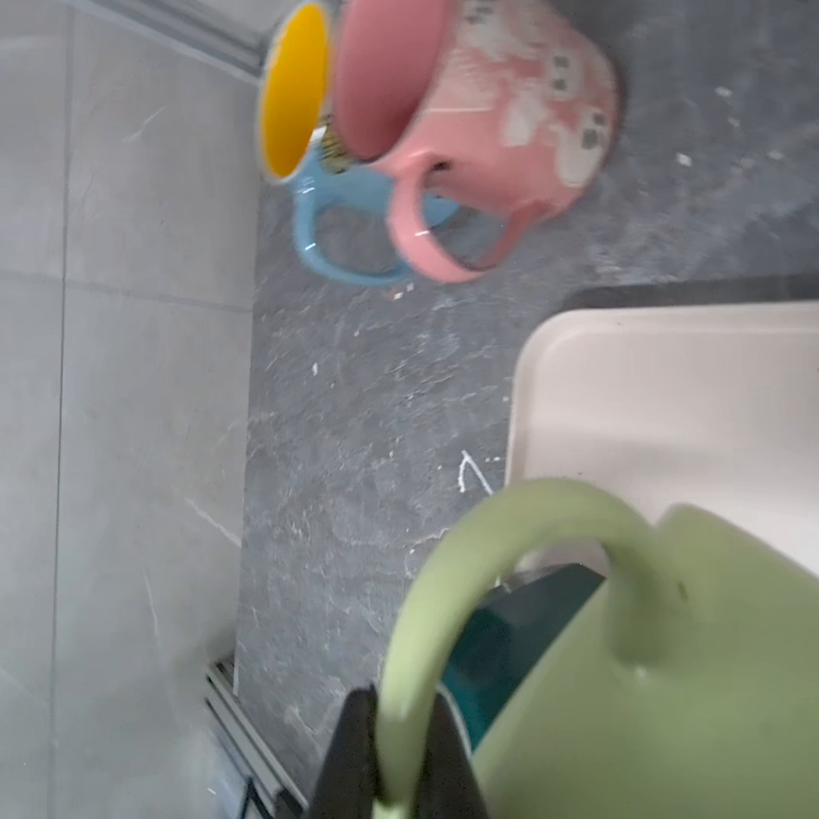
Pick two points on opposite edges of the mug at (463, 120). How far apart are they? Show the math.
Physical size ≈ 13.6 cm
Opposite edges: (342, 13), (564, 209)
Apparent size = √((564 − 342)² + (209 − 13)²) = 296 px
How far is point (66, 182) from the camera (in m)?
0.547
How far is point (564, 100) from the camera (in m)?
0.230
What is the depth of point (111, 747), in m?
0.626
